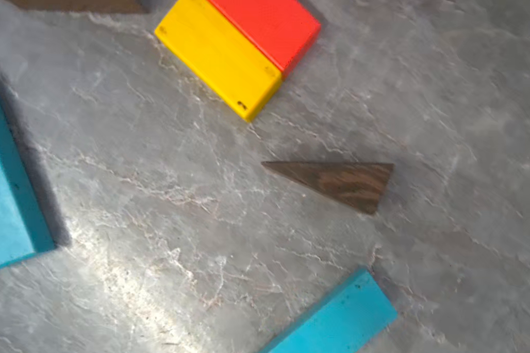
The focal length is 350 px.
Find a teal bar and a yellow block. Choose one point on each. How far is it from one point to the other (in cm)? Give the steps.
Teal bar: at (333, 329), depth ≈ 18.7 cm
Yellow block: at (196, 32), depth ≈ 17.2 cm
Offset across the image ≈ 15.7 cm
Depth offset = 18.7 - 17.2 = 1.5 cm
Straight-line distance = √(offset across the image² + depth offset²) = √(15.7² + 1.5²) = 15.8 cm
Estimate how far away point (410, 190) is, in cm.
19.9
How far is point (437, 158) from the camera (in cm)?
19.9
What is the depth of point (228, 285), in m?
0.195
